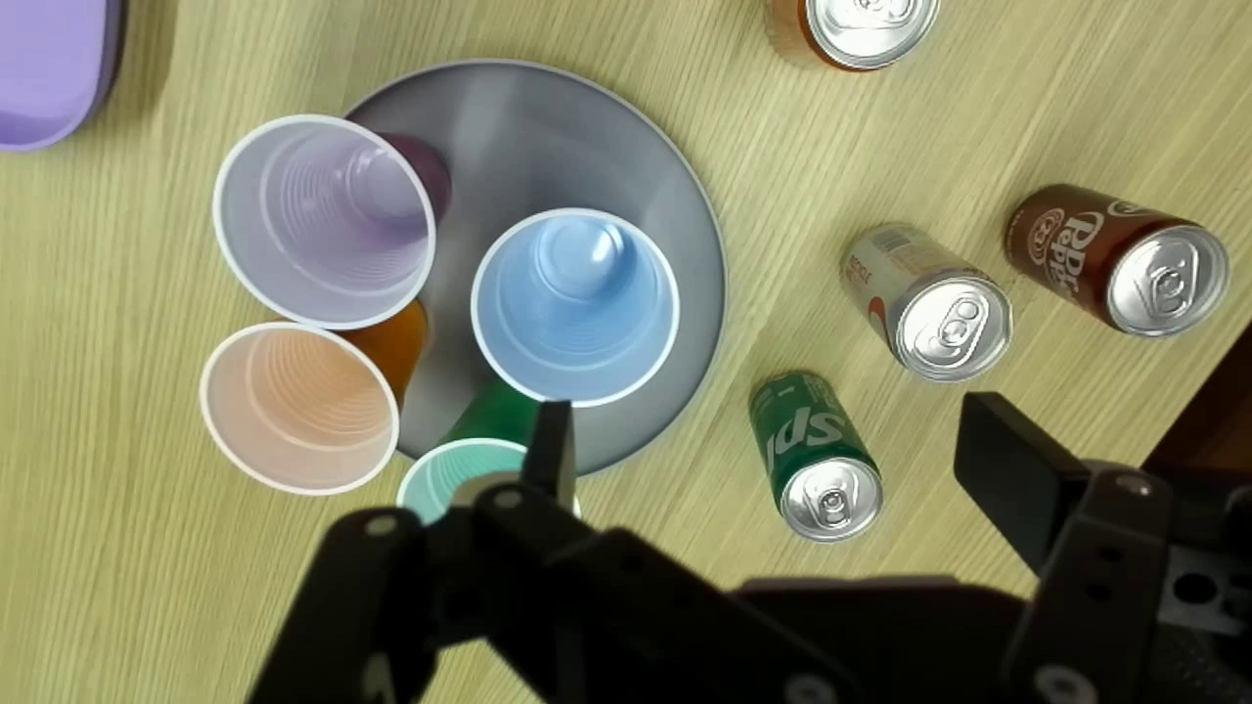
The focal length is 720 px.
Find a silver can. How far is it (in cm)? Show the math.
Pixel: (936, 309)
Edges: (885, 342), (965, 262)
Span in pixels = √((965 - 885)² + (342 - 262)²) = 113 px
Actual span ≈ 5.2 cm
Distance = focal length × actual span / span in pixels = 720 × 5.2 / 113 = 33.1 cm
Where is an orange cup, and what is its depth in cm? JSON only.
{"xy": [301, 384], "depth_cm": 39.1}
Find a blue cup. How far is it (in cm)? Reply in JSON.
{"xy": [575, 286], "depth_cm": 43.7}
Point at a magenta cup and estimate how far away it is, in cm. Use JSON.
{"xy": [333, 192], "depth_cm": 38.9}
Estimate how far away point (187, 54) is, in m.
0.398
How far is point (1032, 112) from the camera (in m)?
0.399
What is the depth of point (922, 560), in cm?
51.9
